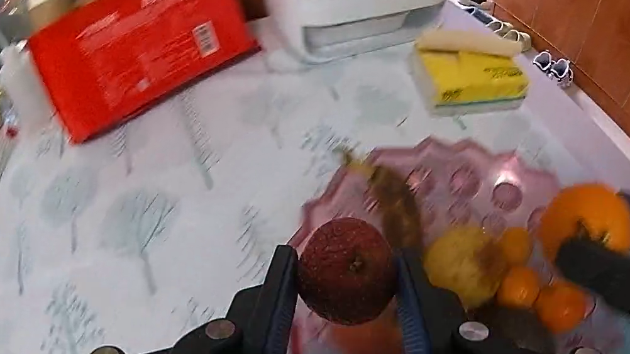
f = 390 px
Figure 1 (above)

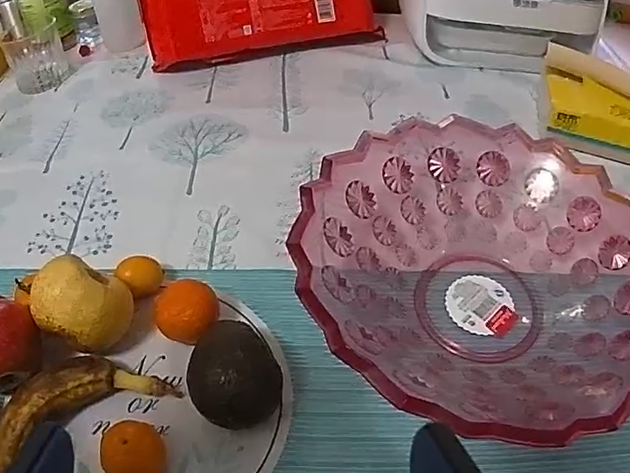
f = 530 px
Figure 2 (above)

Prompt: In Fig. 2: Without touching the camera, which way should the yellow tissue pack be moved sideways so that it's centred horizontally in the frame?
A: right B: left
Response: B: left

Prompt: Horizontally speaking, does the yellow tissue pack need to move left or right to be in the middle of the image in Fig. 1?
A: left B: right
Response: A: left

